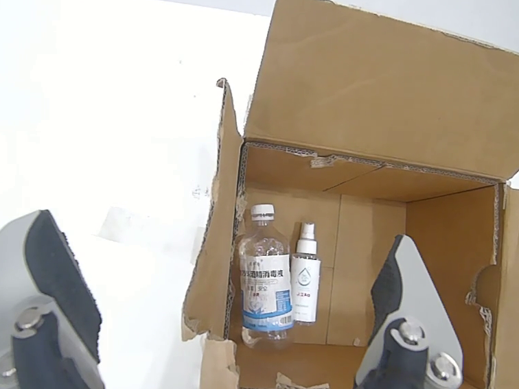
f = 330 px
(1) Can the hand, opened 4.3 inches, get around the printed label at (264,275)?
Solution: yes
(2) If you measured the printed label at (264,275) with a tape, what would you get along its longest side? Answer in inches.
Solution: 3.5 inches
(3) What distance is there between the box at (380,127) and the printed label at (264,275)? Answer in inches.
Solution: 8.0 inches
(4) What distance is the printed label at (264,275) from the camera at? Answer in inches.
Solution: 15.6 inches
